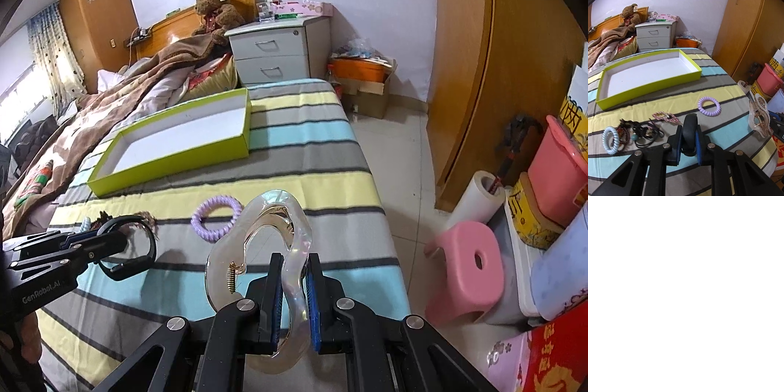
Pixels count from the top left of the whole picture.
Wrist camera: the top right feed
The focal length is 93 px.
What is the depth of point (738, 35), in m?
0.542
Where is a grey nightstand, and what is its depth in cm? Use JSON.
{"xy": [655, 37], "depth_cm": 74.6}
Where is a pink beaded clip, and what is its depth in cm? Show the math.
Pixel: (665, 117)
Opposite edges: (653, 113), (679, 120)
Span in pixels = sqrt((679 - 653)^2 + (120 - 113)^2) = 27 px
Real span: about 5.3 cm
Depth = focal length * real span / span in pixels = 93 * 5.3 / 27 = 18.3 cm
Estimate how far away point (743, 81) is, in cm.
76.2
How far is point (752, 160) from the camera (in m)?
0.141
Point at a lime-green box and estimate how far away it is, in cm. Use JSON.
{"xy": [649, 89], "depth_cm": 19.1}
